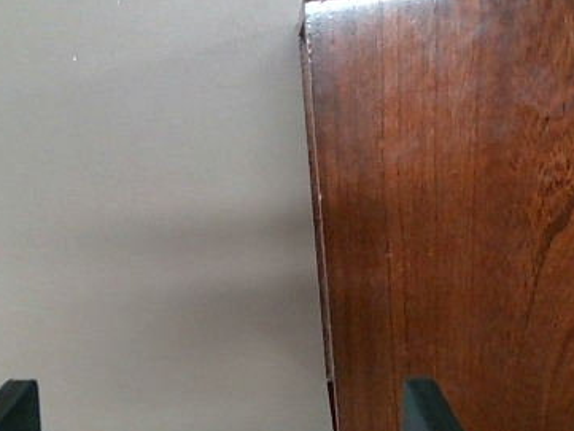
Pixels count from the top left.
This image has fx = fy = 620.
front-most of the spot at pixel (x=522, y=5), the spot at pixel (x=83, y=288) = The spot at pixel (x=522, y=5).
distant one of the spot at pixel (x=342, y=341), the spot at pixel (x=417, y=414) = The spot at pixel (x=342, y=341).
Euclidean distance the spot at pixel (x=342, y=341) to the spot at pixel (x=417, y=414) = 24.0 cm.
